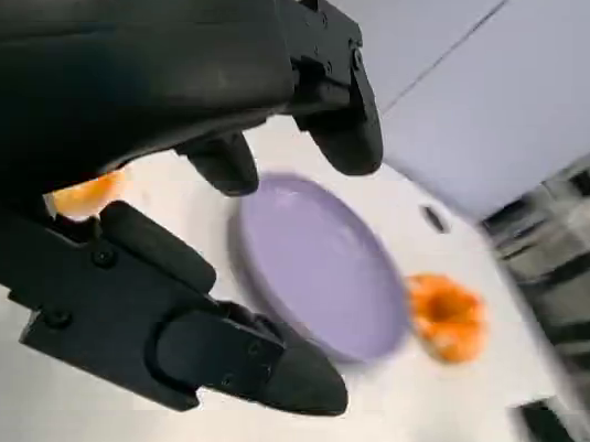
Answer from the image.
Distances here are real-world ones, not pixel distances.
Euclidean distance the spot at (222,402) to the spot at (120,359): 19.6 centimeters.
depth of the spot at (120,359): 8.9 centimeters.
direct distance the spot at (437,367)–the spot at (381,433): 13.6 centimeters.
